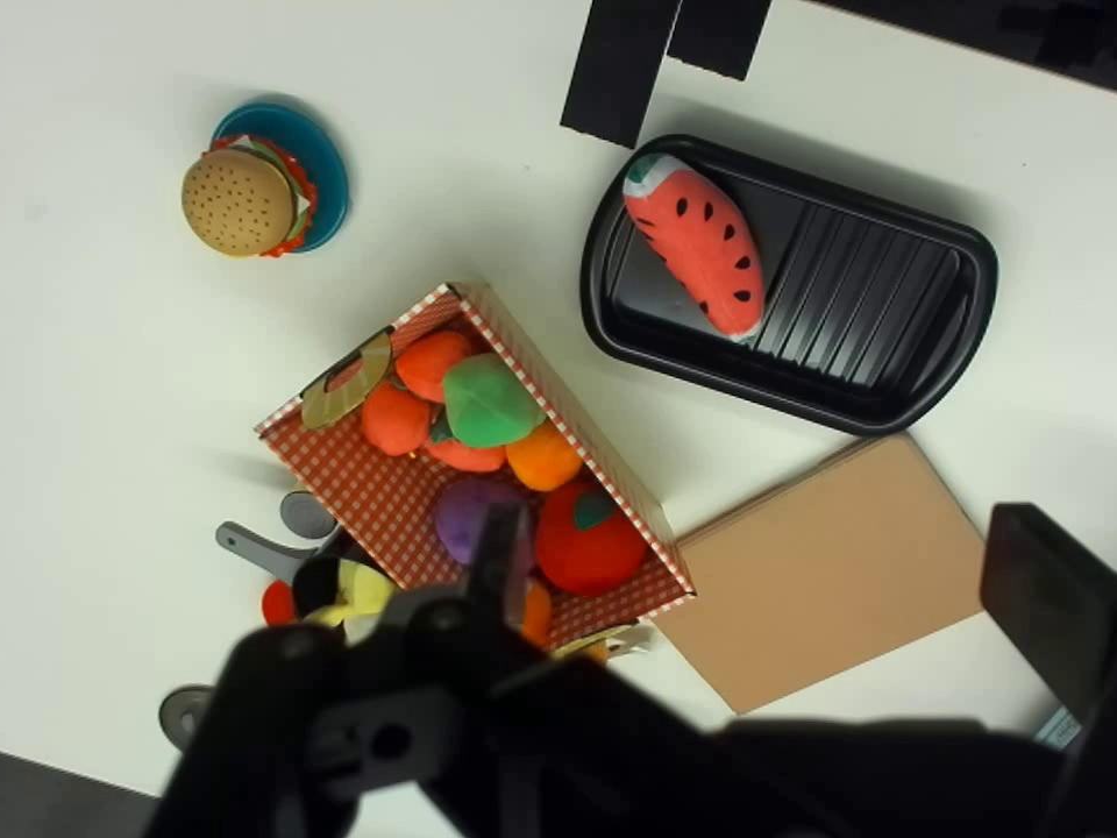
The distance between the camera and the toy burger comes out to twenty-one inches.
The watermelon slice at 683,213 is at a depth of nineteen inches.
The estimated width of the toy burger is four inches.
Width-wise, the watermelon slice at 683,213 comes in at two inches.
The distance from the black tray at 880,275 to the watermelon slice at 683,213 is six inches.
